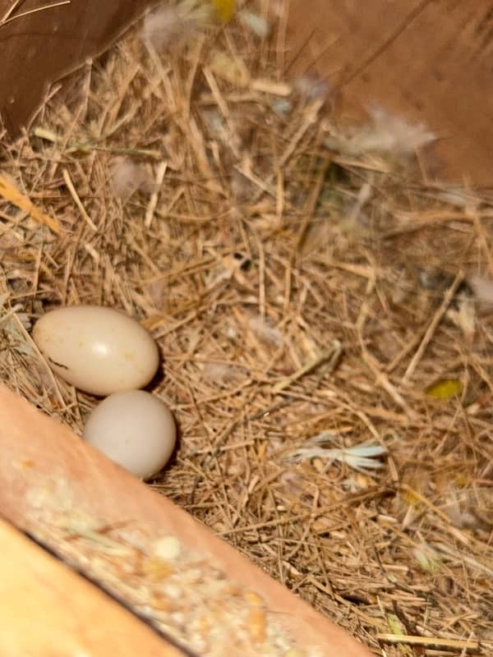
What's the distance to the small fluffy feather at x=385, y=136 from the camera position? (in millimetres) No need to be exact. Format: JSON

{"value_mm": 576}

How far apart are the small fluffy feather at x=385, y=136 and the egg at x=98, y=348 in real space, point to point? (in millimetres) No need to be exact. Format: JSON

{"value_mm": 199}

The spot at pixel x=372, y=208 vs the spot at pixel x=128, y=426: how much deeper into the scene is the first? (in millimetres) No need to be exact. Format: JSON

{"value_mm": 111}

